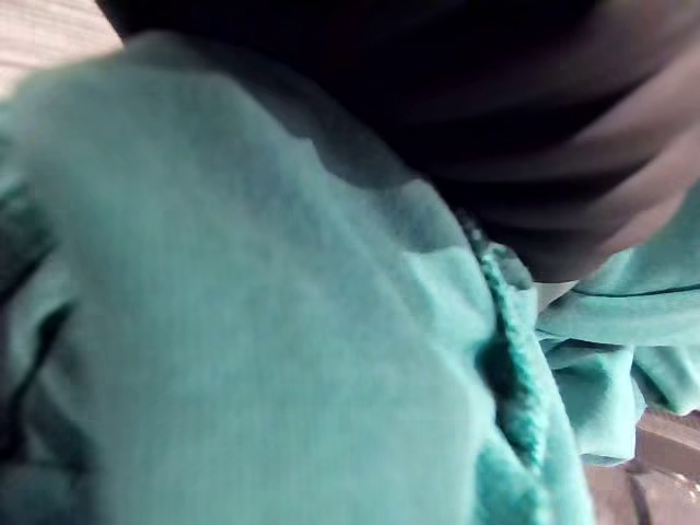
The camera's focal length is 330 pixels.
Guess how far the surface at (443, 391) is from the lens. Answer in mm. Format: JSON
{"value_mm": 53}
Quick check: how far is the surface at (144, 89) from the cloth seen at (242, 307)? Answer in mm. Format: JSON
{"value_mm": 36}
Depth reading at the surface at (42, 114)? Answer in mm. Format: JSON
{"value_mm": 46}
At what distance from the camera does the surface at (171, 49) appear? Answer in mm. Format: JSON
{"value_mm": 52}
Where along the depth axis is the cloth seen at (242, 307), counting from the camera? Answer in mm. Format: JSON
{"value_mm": 49}
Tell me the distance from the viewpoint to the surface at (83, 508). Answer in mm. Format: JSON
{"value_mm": 40}
